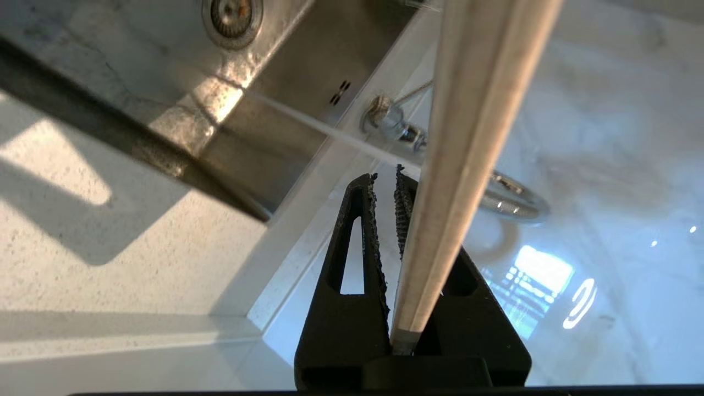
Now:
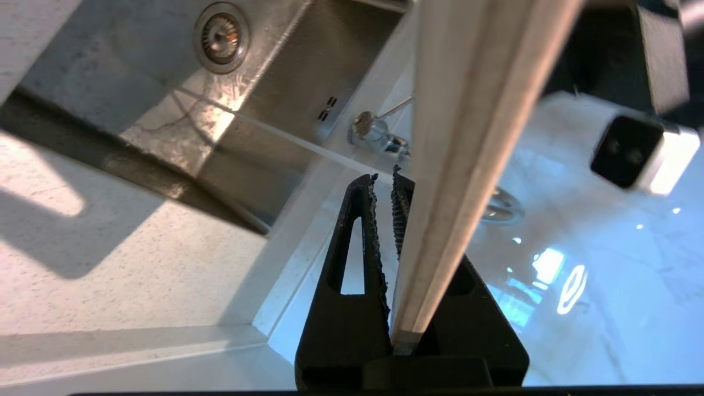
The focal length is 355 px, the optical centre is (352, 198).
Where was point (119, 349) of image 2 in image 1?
[93, 333]
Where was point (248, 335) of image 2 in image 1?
[242, 328]
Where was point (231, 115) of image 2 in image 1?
[238, 95]
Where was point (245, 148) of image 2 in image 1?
[251, 130]
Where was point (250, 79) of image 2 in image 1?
[261, 57]
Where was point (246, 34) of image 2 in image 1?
[258, 8]
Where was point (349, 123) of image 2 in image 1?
[363, 109]
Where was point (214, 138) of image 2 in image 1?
[220, 118]
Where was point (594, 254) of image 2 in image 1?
[621, 263]
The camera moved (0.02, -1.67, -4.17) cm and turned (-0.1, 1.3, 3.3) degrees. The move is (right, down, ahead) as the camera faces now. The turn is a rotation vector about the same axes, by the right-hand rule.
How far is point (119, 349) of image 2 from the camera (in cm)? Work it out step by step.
Same point in image 1: (93, 333)
Lens distortion: small
Without the rotation = (93, 333) rotated by (0.1, -1.3, -3.3) degrees = (89, 350)
Disparity in x = 89 - 119 = -30 px
Pixels from centre = 89 - 352 = -263 px
Depth = (focal length * move right - pixels from centre * move ahead) / disparity = (355 * 0.02 - (-263) * (-4.17)) / (-30) = (7.1 - 1096.71) / (-30) = -1089.61 / (-30) = 36.3 cm
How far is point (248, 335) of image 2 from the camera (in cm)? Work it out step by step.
Same point in image 1: (242, 328)
Lens distortion: small
Without the rotation = (242, 328) rotated by (0.1, -1.3, -3.3) degrees = (241, 335)
Disparity in x = 241 - 248 = -7 px, too small to triangulate
Depth by eye ≈ 60.6 cm
